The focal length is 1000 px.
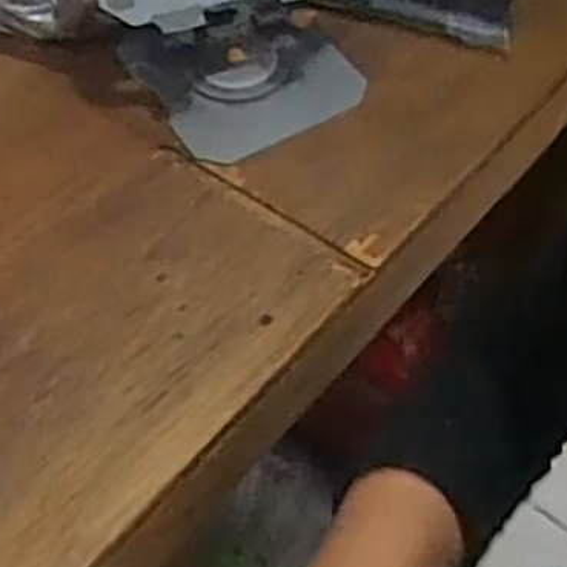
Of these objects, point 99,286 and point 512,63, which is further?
point 512,63

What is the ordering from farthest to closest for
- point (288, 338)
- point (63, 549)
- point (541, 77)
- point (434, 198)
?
point (541, 77) > point (434, 198) > point (288, 338) > point (63, 549)

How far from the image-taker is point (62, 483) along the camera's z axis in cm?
44.1

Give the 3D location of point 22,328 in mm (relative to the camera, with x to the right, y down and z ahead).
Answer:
(-128, 22, 487)

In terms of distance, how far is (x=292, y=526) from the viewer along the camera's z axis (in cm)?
93.2

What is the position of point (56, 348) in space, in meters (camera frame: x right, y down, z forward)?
(-0.109, 0.031, 0.479)

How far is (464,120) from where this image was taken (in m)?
0.578

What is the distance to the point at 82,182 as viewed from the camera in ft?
1.769

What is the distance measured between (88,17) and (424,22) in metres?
0.200

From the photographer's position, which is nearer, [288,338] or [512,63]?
[288,338]

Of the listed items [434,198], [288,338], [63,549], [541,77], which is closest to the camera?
[63,549]

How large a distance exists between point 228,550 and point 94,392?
1.594ft

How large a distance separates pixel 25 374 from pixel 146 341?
0.194 ft

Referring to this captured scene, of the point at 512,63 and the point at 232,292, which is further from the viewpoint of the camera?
the point at 512,63

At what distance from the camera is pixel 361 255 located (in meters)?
0.512

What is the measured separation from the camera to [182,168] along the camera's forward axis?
546 millimetres

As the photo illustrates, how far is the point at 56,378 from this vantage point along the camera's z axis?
47.0 cm

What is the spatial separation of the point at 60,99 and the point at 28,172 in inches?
2.37

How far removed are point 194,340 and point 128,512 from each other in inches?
3.52

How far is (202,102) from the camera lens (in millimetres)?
571

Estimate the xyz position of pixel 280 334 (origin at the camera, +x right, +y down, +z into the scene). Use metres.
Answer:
(-0.002, 0.024, 0.484)

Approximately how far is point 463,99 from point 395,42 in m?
0.052

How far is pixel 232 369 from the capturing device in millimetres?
473
